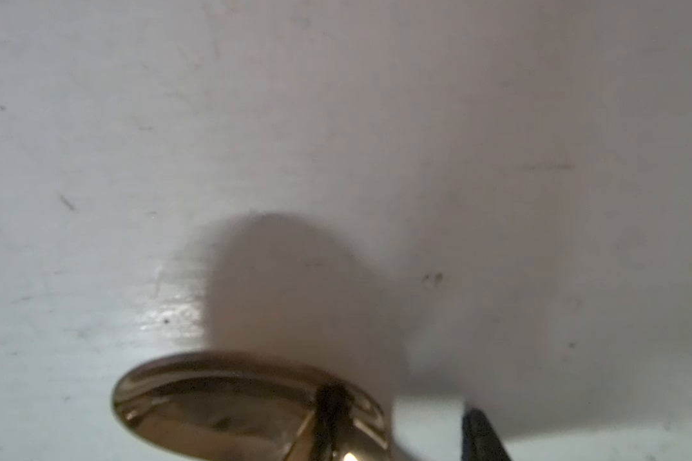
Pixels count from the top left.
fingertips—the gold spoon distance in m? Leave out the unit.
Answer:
0.037
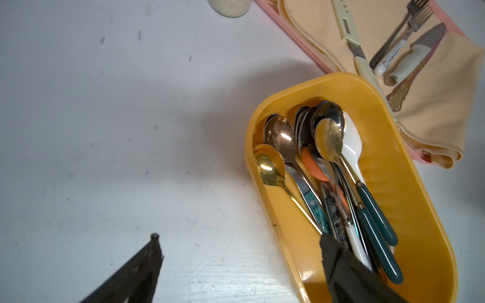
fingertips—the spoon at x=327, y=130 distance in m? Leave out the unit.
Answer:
0.158
